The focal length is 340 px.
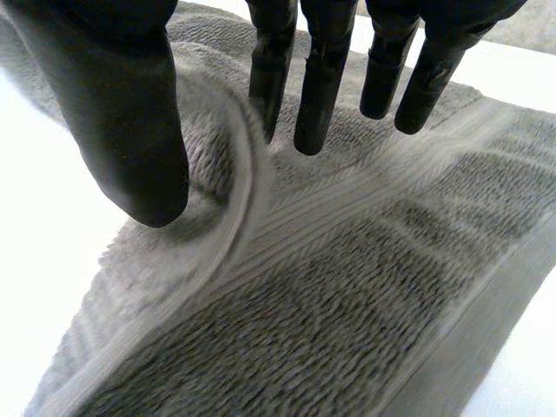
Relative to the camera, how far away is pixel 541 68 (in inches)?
18.45

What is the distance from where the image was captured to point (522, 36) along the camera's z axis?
52.6 cm

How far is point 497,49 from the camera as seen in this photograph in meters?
0.52

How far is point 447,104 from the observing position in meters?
0.27

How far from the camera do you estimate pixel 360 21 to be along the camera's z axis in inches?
23.09

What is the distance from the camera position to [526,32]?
521 millimetres

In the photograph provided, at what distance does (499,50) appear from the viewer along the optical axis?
1.683 ft

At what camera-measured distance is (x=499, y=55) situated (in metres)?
0.50
